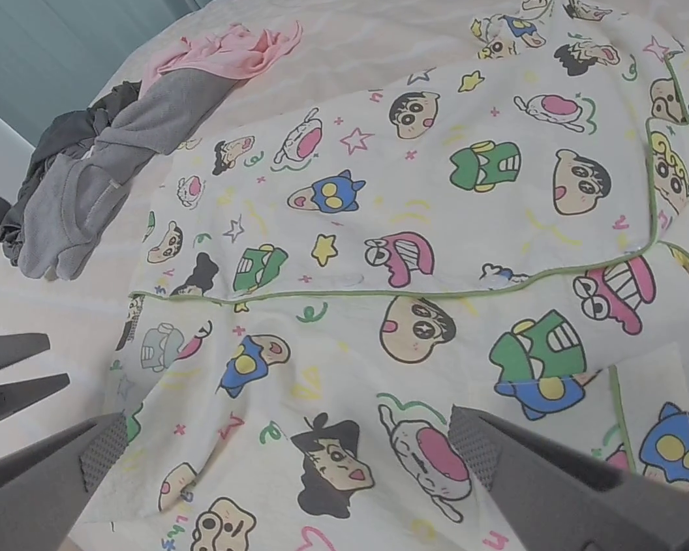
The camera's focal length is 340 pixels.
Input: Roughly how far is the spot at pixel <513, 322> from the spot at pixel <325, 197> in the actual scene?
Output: Straight line: 16.1 cm.
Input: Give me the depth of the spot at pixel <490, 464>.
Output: Approximately 8.0 cm.
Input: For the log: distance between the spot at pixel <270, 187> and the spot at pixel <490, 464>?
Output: My estimate is 24.9 cm.
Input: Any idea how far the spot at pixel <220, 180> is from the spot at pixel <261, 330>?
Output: 17.6 cm
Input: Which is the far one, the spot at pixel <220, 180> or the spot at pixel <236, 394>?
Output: The spot at pixel <220, 180>, by depth.
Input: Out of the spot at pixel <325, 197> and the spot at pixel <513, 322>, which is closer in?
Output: The spot at pixel <513, 322>, it seems.
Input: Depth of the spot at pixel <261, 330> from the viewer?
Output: It's 21.6 cm away.
